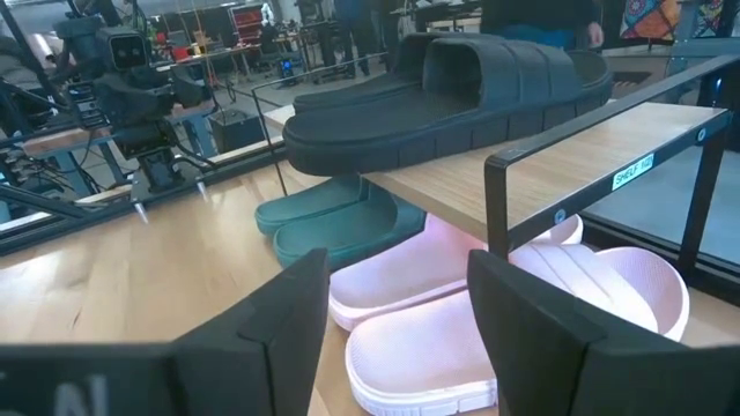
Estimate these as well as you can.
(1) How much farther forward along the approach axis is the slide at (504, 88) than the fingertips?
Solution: 16.4 centimetres
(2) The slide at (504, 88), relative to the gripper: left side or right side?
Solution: right
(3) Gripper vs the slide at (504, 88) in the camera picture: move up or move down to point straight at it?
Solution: up
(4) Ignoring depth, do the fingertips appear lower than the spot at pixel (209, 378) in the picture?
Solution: no
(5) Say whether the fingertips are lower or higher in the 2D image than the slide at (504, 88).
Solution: lower
